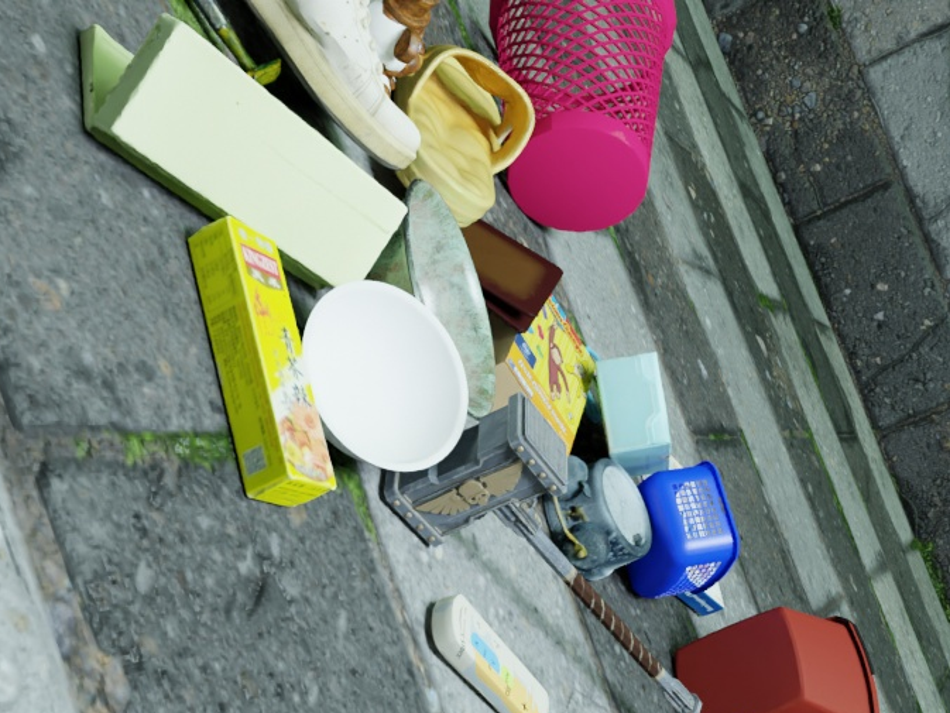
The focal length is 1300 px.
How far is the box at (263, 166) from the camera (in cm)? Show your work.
Opposite edges: (80, 33), (379, 257)
True size parallel to the image plane ≈ 20.2 cm
Size in pixels = √((379 - 80)² + (257 - 33)²) = 374 px
Depth = focal length × true size / size in pixels = 1300 × 20.2 / 374 = 70.2 cm
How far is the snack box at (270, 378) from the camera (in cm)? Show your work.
Opposite edges: (226, 216), (297, 505)
True size parallel to the image plane ≈ 15.2 cm
Size in pixels = √((297 - 226)² + (505 - 216)²) = 298 px
Depth = focal length × true size / size in pixels = 1300 × 15.2 / 298 = 66.3 cm
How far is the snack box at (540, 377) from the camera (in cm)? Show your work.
Opposite edges: (557, 301), (558, 435)
True size parallel to the image plane ≈ 10.1 cm
Size in pixels = √((558 - 557)² + (435 - 301)²) = 134 px
Depth = focal length × true size / size in pixels = 1300 × 10.1 / 134 = 98.0 cm
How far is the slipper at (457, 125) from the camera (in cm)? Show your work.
Opposite edges: (496, 64), (404, 183)
True size parallel to the image plane ≈ 11.5 cm
Size in pixels = √((496 - 404)² + (183 - 64)²) = 150 px
Depth = focal length × true size / size in pixels = 1300 × 11.5 / 150 = 99.7 cm
